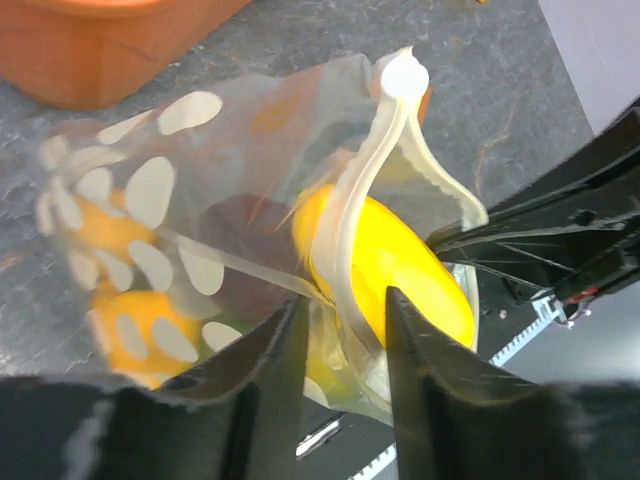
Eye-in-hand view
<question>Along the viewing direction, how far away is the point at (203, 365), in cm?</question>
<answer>Roughly 8.4 cm from the viewpoint.</answer>
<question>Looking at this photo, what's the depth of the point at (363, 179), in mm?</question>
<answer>Looks like 138 mm.</answer>
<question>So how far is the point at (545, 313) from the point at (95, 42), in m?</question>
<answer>0.566 m or so.</answer>
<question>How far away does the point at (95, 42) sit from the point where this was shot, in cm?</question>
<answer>I'd say 25.0 cm.</answer>
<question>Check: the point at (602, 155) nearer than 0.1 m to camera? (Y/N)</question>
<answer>N</answer>
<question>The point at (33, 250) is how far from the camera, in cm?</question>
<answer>Estimated at 32.0 cm.</answer>
